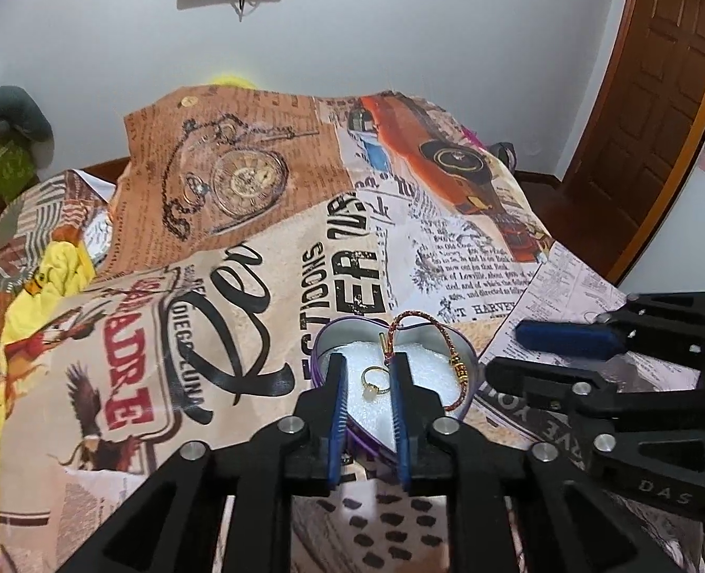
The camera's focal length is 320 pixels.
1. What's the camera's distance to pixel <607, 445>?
I'd estimate 6.4 centimeters.
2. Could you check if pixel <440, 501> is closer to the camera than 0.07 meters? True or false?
False
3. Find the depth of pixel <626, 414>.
That's 7.1 centimeters.
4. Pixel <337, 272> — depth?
Maybe 26.3 centimeters.
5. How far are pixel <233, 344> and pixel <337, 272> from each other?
About 10.1 centimeters.
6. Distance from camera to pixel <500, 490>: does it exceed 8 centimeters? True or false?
False
